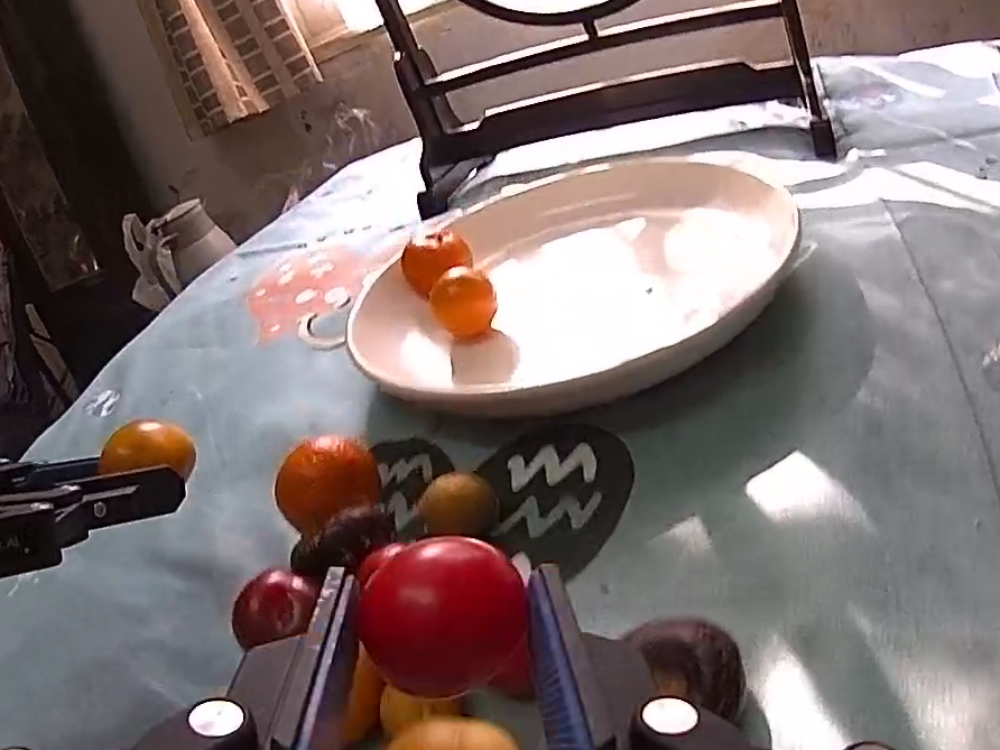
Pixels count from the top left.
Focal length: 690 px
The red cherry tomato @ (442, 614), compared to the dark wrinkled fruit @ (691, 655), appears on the left side in the image.
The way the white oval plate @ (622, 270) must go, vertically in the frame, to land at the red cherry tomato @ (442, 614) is down.
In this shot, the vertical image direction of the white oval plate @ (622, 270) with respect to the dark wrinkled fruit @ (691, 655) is up.
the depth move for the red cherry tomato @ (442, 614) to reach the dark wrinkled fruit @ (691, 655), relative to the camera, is farther
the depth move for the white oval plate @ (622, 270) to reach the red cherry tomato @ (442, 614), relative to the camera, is closer
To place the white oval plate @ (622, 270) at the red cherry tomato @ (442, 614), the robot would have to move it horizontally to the left in the image.
